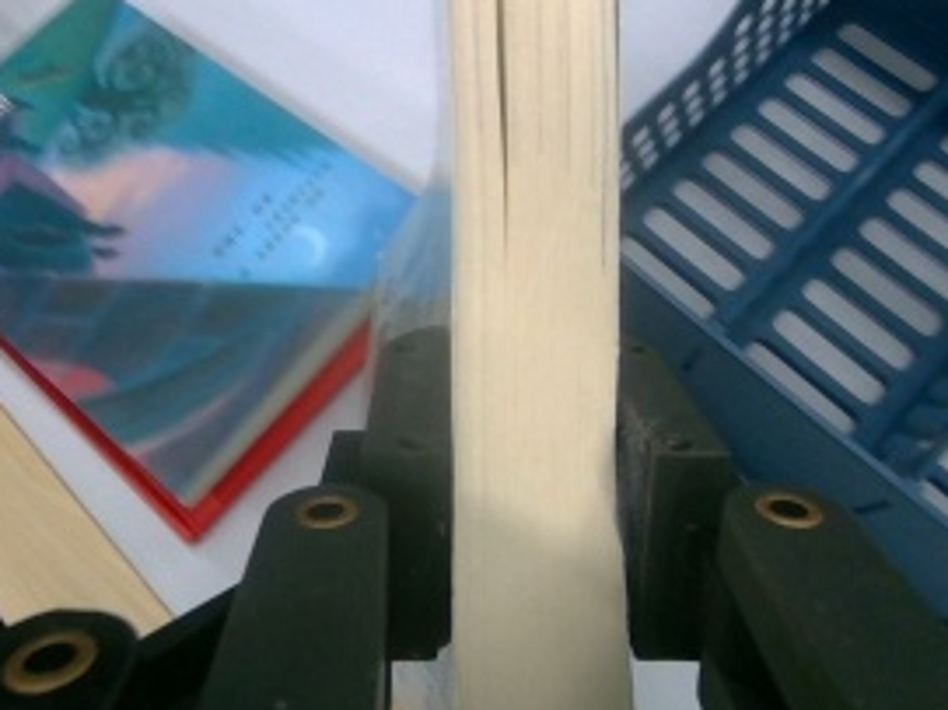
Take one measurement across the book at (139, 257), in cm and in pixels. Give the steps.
Actual size ≈ 17.0 cm
Endpoints: (25, 368), (289, 113)
Size in pixels = √((289 − 25)² + (368 − 113)²) = 367 px
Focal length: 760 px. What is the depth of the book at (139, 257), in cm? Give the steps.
Depth = focal length × actual size ÷ size in pixels = 760 × 17.0 ÷ 367 = 35.2 cm
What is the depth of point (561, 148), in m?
0.085
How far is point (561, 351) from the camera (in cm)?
8.6
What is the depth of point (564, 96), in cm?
8.5
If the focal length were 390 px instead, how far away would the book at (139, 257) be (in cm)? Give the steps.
Depth = focal length × actual size ÷ size in pixels = 390 × 17.0 ÷ 367 = 18.1 cm
